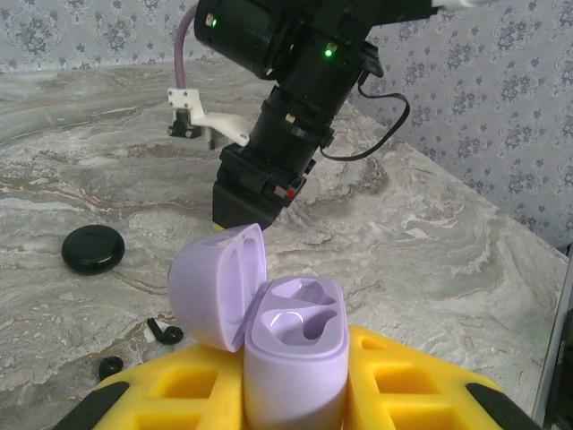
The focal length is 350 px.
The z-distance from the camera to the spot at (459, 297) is 43.1 centimeters.
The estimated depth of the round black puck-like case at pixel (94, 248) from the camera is 30.1 centimeters.
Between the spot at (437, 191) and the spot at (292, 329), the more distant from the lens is the spot at (437, 191).
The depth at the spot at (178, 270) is 6.6 centimeters.
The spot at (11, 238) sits 30.3 centimeters from the camera.
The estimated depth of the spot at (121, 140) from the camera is 43.8 centimeters.
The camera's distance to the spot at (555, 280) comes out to 52.3 centimeters.
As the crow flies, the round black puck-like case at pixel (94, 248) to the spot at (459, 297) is 40.6 centimeters.
